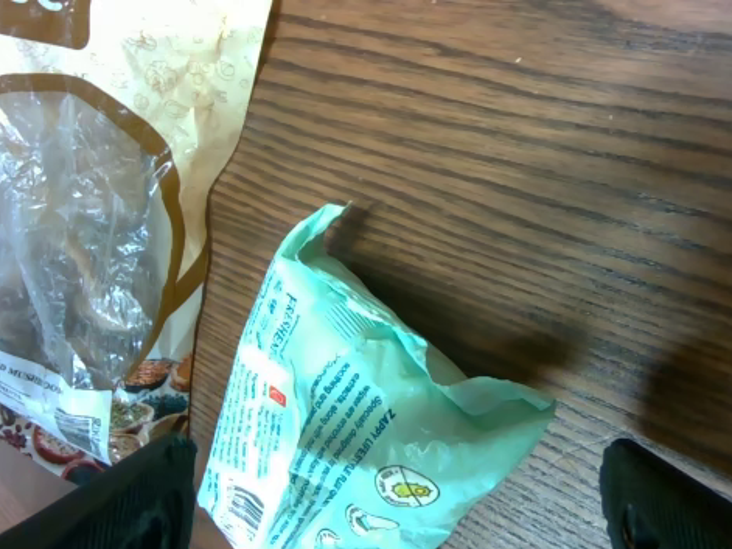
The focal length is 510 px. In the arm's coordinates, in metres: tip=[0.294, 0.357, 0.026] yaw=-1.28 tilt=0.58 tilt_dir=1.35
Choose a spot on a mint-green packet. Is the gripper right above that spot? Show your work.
Mint-green packet: pixel (367, 436)
Where the gripper would land: (408, 462)
Offset right in the image ≈ -0.006 m
Offset up in the image ≈ 0.006 m
Image right, in the arm's axes = (cos(yaw), sin(yaw)) = (cos(-1.28), sin(-1.28)) = (0.287, -0.958)
Image up, in the arm's axes = (-sin(yaw), cos(yaw)) = (0.958, 0.287)
Move = offset right × image right + offset up × image up = -0.006 × (0.287, -0.958) + 0.006 × (0.958, 0.287) = (0.004, 0.007) m
Target = tip + move = (0.294, 0.357) + (0.004, 0.007) = (0.298, 0.364) m
Length of the move = √(0.004² + 0.007²) = 0.008 m
Lined up (within 0.02 m)? 0.008 < 0.02, so yes
